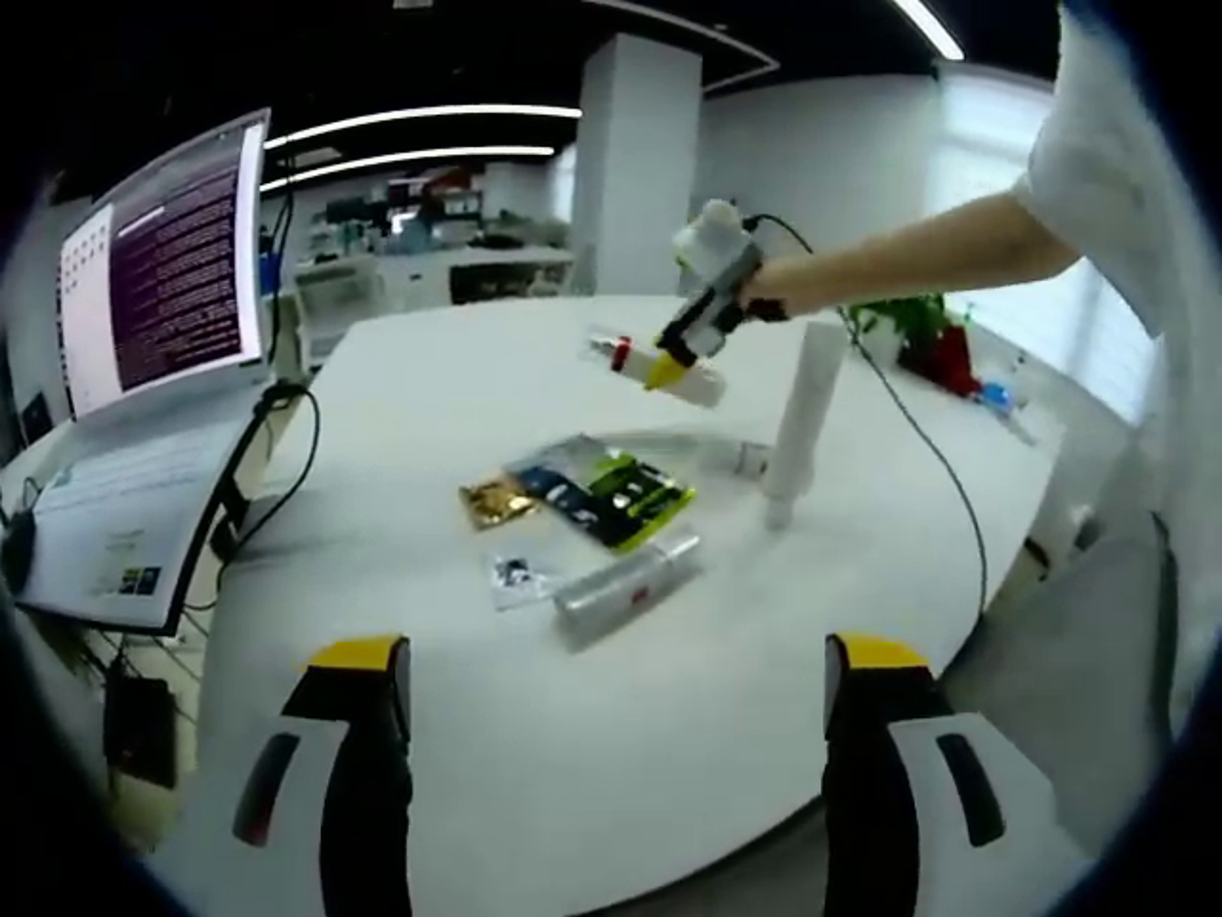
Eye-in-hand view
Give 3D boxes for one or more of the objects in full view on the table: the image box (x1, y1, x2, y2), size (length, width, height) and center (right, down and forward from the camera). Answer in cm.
1. white cylindrical tube: [554, 525, 701, 636]; [11.7, 3.1, 3.0]; [1.7, 8.9, 27.4] cm

